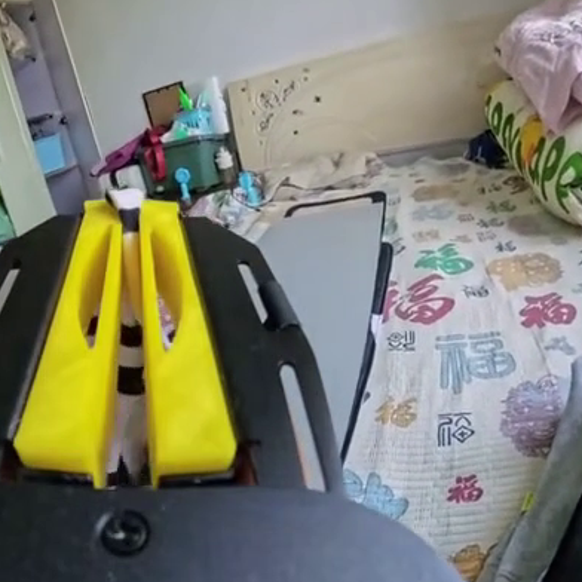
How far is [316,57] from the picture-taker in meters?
2.968

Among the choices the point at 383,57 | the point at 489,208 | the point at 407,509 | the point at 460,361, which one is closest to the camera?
the point at 407,509

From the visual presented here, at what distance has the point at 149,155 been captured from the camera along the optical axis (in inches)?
123.06

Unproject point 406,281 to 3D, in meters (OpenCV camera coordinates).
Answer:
(0.407, -0.024, 1.507)

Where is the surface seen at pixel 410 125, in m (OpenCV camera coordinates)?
(0.927, -1.123, 2.929)

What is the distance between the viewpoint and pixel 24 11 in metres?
2.976

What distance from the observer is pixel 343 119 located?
9.973ft

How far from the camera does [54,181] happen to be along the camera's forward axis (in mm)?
3738

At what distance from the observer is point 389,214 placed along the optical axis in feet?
6.920

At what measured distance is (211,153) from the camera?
312.5cm

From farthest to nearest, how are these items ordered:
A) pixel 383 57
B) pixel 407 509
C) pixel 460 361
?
pixel 383 57, pixel 460 361, pixel 407 509

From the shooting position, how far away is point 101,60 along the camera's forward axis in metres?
3.248

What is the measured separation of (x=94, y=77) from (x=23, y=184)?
4.250 ft

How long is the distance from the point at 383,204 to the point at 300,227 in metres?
0.465

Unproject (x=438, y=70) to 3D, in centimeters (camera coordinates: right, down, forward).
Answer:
(117.1, -146.6, 276.7)

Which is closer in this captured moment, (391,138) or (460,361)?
(460,361)

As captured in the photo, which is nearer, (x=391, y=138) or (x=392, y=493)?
(x=392, y=493)

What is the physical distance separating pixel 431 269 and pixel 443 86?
1.918 metres

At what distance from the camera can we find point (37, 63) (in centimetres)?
331.0

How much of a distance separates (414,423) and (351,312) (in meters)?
0.491

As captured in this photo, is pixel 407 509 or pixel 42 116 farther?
pixel 42 116

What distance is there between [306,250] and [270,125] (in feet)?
5.555

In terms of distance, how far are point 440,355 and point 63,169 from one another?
3.972 meters
